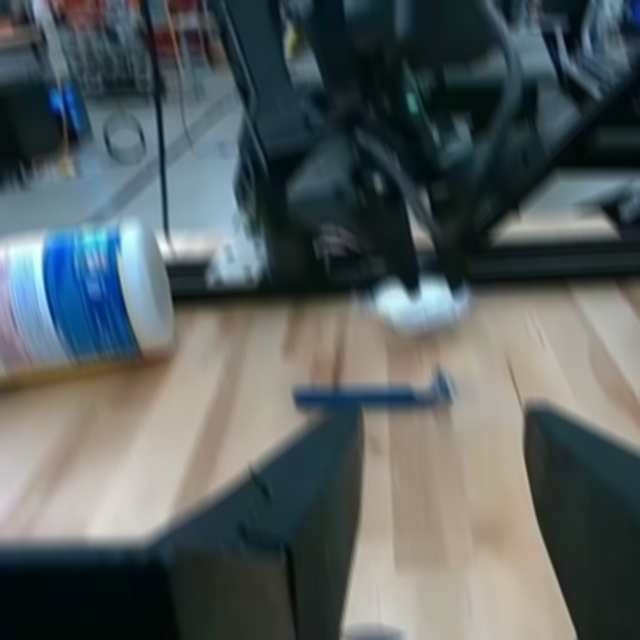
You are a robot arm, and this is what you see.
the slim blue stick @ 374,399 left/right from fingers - 1 in to the left
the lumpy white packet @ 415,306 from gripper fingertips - 14 in
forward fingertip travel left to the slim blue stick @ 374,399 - 11 in
